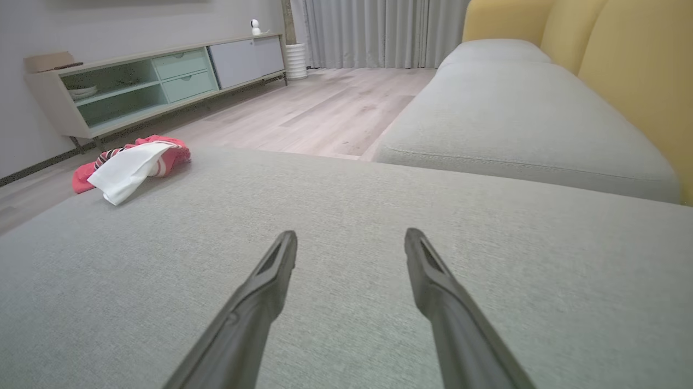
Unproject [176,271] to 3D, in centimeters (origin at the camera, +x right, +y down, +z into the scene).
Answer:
(-16.5, 7.4, 25.3)

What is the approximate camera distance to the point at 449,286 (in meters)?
0.075

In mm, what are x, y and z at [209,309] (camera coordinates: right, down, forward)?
(-114, 95, 214)

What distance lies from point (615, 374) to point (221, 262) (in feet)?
1.013

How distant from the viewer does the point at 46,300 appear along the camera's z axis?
0.802 feet

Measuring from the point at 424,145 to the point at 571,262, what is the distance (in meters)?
0.374

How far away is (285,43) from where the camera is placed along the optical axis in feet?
9.770

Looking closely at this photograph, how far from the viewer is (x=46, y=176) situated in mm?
1472

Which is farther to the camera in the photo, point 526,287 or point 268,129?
point 268,129

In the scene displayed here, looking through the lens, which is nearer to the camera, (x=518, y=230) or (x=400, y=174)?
(x=518, y=230)

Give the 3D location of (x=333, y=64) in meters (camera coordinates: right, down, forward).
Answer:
(-0.186, -1.808, 3.892)

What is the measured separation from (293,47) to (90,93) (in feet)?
6.929

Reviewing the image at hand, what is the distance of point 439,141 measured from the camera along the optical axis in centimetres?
55.6

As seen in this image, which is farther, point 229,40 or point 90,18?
point 229,40

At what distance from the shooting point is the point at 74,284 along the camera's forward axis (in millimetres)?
256

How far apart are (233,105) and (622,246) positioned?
271.8cm

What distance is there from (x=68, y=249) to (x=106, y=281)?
110 mm

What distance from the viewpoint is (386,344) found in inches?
6.90

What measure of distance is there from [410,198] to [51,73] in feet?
6.545

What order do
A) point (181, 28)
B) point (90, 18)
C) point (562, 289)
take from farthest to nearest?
point (181, 28)
point (90, 18)
point (562, 289)

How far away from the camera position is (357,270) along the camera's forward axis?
22.9 centimetres

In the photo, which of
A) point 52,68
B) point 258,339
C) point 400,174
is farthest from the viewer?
point 52,68

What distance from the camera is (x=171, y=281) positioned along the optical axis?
242 millimetres
